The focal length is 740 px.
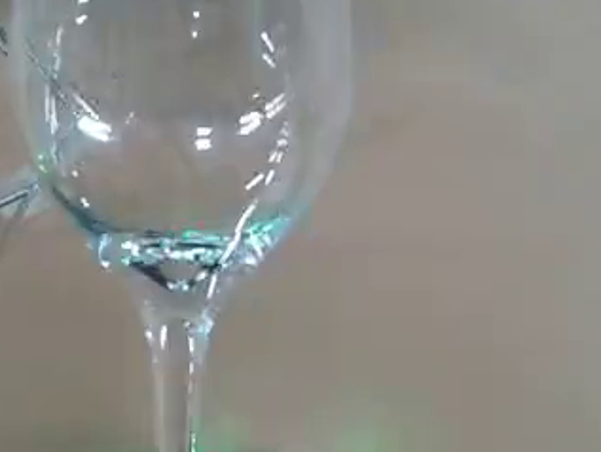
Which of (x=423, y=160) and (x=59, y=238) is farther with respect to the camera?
(x=59, y=238)

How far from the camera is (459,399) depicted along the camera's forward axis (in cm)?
57.4

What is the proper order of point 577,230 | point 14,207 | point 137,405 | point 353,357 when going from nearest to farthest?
point 577,230, point 14,207, point 353,357, point 137,405

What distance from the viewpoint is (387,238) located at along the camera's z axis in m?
0.48

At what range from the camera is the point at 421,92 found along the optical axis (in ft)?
1.34

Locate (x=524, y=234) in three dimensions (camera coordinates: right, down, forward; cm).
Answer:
(13.5, 0.6, 46.3)

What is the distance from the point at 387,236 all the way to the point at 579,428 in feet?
0.80

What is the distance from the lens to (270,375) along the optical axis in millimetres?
579

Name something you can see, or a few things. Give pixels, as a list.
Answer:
- clear glass goblet (179,95)

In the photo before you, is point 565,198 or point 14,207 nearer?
point 565,198

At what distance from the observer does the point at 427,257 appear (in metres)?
0.48

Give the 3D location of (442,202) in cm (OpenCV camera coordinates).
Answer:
(8.5, -1.4, 45.5)

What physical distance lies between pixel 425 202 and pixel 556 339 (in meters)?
0.15

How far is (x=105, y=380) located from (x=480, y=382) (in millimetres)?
306

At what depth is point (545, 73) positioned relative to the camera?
39.5 cm

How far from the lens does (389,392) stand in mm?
576

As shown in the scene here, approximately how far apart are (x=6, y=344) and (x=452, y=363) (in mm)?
361

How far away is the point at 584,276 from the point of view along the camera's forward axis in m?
0.48
